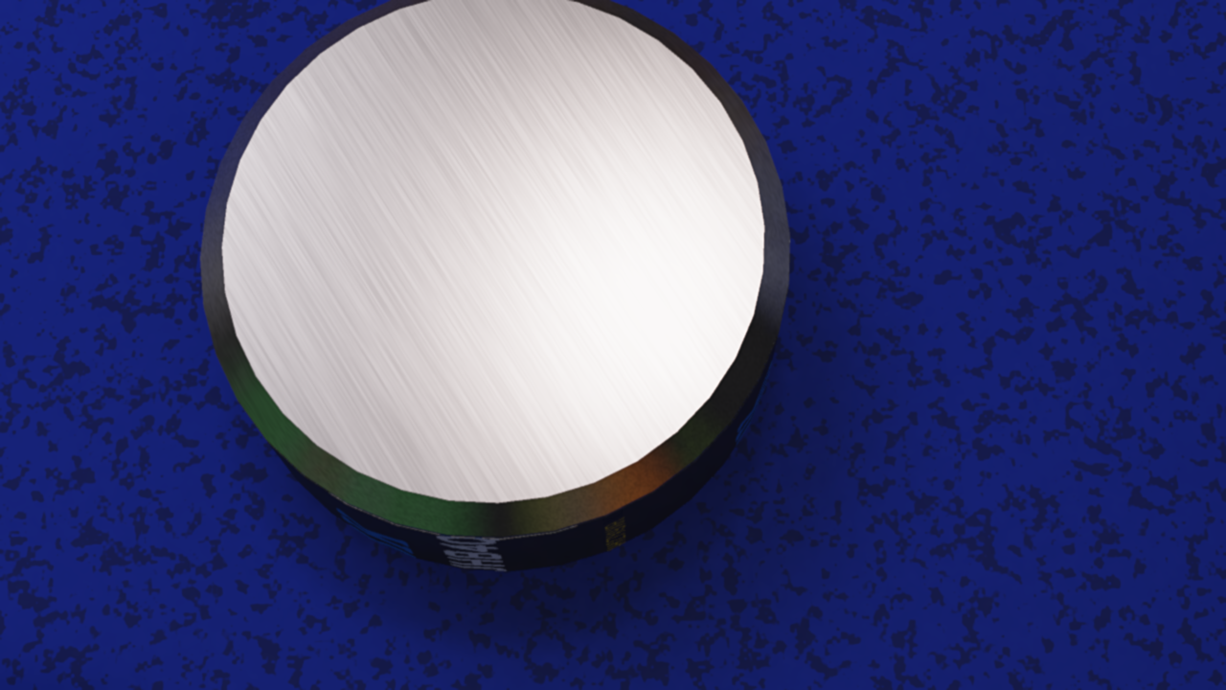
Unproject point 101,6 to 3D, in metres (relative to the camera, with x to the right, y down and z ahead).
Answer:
(-0.086, -0.057, 0.325)

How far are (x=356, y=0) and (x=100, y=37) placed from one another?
4.3 centimetres

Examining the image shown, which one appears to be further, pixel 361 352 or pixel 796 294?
pixel 796 294

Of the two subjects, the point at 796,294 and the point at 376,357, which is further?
the point at 796,294

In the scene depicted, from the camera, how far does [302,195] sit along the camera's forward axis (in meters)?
0.277

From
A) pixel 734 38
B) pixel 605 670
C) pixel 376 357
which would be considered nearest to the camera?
pixel 376 357

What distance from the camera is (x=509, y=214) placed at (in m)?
0.275

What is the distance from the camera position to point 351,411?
26.7 cm

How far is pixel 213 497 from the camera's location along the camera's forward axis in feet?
0.984

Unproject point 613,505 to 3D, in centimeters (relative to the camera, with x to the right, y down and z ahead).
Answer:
(0.0, 2.2, 26.7)

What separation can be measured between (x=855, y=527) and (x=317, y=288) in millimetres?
90

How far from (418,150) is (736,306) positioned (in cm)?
5.1

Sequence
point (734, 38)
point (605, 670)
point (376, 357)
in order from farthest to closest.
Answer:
point (734, 38), point (605, 670), point (376, 357)

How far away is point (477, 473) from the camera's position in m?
0.265

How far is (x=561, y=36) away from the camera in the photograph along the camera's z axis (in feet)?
0.930

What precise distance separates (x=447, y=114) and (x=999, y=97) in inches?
3.76

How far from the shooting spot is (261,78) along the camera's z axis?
0.320m

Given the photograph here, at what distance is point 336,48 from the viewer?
283 mm

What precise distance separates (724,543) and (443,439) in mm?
54

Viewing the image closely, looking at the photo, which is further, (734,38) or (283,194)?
(734,38)

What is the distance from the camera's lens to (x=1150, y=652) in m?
0.291

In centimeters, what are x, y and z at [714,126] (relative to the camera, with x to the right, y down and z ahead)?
(1.5, -3.2, 27.9)

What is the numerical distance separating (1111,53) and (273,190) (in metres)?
0.140
